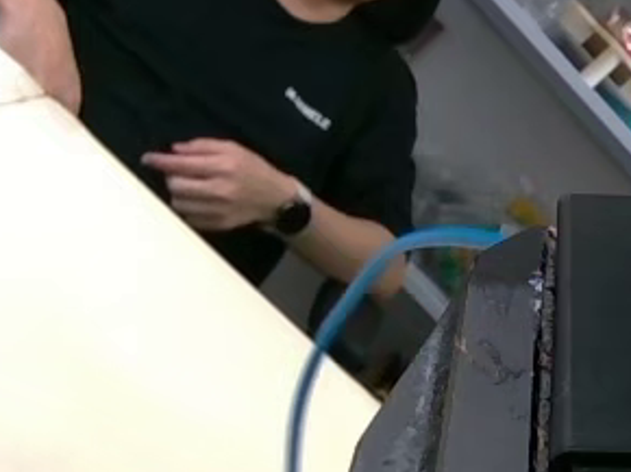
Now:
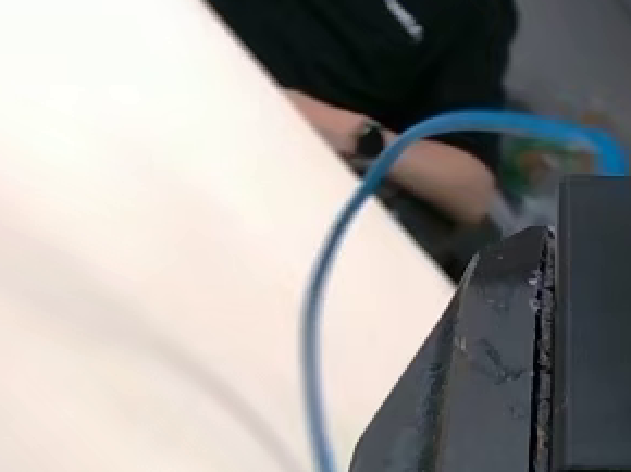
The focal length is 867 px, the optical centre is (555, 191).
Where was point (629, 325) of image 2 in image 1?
on the gripper
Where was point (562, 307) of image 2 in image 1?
on the gripper
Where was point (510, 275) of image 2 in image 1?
on the gripper
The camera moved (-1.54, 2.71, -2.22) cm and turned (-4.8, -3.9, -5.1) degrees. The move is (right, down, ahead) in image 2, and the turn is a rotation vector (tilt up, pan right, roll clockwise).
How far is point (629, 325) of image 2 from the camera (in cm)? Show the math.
Same point in image 1: it moves with the camera, so can't triangulate
Estimated depth ≈ 6.8 cm
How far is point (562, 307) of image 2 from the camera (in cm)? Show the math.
Same point in image 1: it moves with the camera, so can't triangulate
Estimated depth ≈ 6.9 cm
